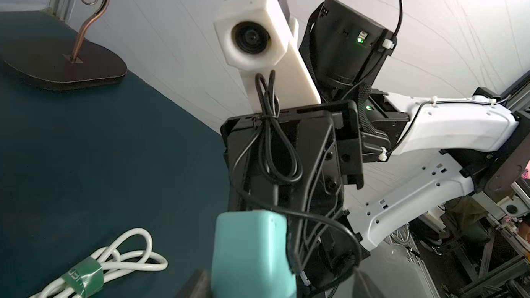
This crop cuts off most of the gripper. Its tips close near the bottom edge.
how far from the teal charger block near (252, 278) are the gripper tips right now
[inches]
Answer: 0.6
